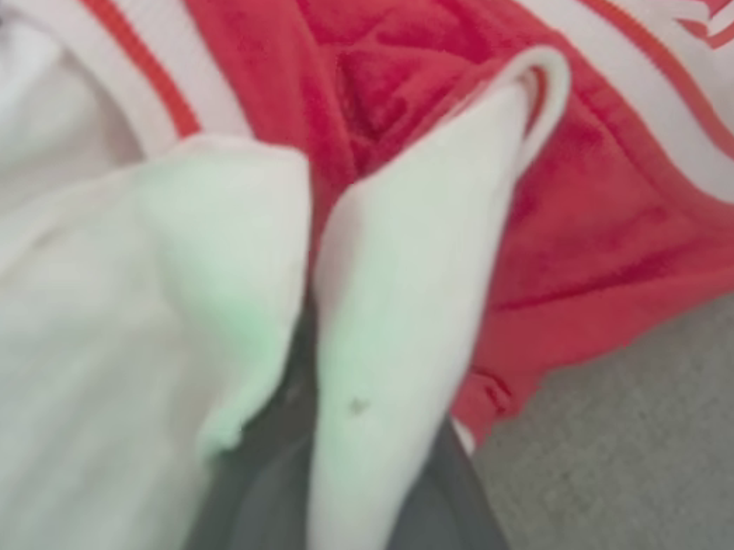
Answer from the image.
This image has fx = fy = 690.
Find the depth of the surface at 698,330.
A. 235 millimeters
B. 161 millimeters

B

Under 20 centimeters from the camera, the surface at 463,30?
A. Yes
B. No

A

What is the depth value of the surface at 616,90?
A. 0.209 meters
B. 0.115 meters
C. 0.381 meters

B

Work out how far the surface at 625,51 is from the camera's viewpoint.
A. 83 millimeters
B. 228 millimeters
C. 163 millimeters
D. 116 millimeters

D

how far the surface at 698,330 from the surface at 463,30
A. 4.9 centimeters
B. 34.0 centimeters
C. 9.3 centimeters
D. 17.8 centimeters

C

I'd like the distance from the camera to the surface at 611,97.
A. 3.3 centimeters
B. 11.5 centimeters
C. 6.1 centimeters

B

